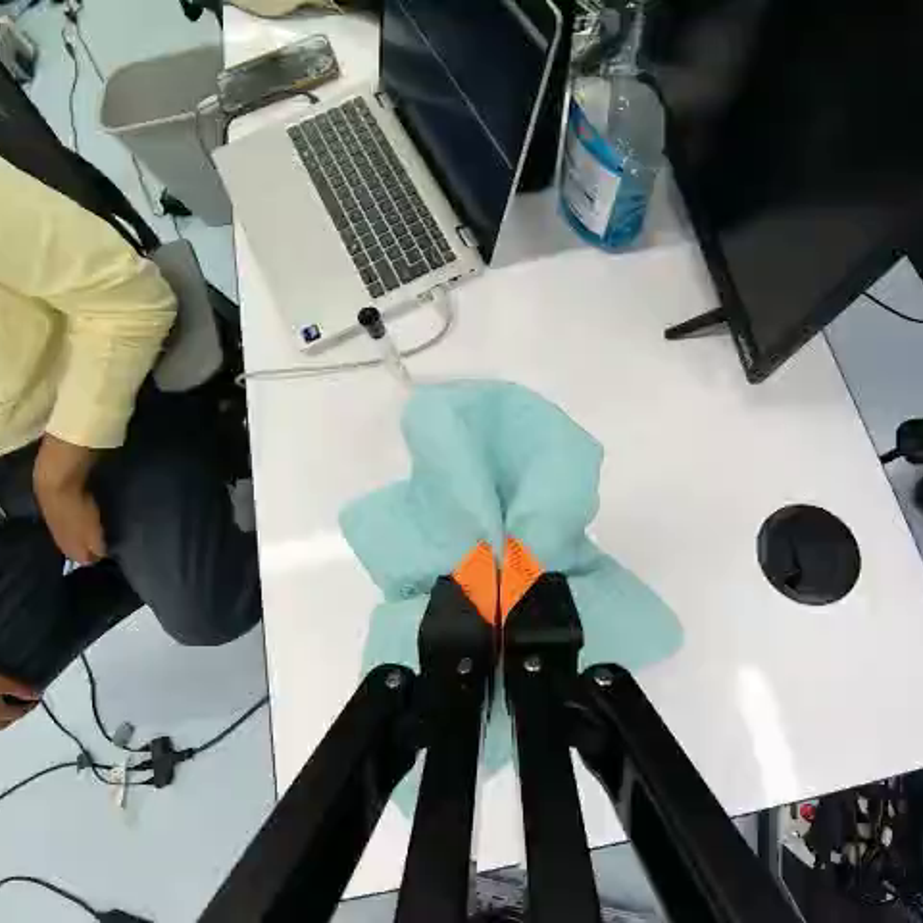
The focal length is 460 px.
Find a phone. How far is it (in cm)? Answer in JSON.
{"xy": [304, 66], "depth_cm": 58.5}
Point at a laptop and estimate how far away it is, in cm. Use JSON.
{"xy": [372, 200], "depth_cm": 52.3}
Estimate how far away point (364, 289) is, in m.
0.499
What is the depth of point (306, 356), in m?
0.492
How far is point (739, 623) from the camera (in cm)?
40.7
